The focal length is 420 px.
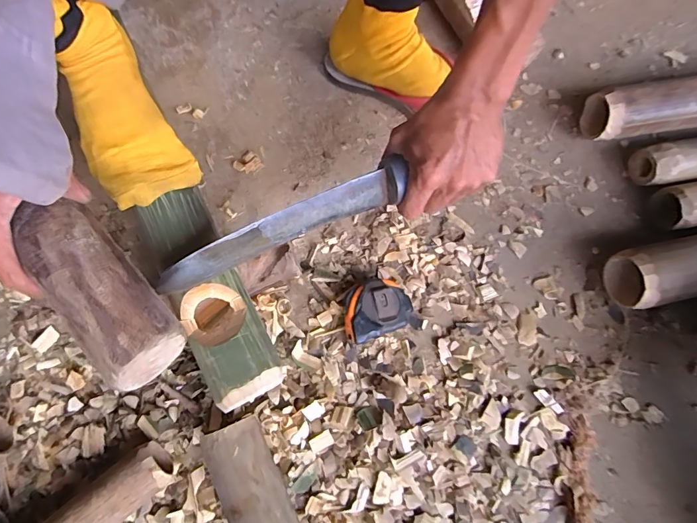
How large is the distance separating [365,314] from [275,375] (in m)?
0.114

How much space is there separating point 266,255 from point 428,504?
287 mm

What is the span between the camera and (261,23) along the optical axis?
551mm

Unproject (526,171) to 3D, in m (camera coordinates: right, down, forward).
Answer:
(0.208, -0.106, 0.522)

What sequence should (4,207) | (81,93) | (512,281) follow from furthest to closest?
(512,281) > (81,93) > (4,207)

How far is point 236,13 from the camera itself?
0.550m

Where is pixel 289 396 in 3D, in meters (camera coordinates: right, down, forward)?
(-0.061, 0.137, 0.424)

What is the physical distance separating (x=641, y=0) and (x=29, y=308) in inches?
33.66

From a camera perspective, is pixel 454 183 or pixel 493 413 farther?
pixel 493 413

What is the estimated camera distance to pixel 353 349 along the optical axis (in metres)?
0.449

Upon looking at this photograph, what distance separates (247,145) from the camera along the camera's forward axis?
1.665ft

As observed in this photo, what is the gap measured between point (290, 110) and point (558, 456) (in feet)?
1.562

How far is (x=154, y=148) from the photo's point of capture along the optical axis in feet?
1.225

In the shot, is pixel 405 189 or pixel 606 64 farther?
pixel 606 64

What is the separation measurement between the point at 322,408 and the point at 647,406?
32.0 centimetres

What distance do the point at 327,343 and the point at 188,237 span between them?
18.2 cm

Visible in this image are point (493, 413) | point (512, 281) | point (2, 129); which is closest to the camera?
point (2, 129)

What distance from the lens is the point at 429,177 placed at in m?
0.342

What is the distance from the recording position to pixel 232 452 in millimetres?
352

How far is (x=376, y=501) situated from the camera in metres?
0.404

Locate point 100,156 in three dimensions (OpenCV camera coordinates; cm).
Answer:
(-23.2, -9.8, 37.1)

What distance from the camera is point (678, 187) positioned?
47.7 centimetres

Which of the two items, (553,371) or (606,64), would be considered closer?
(553,371)
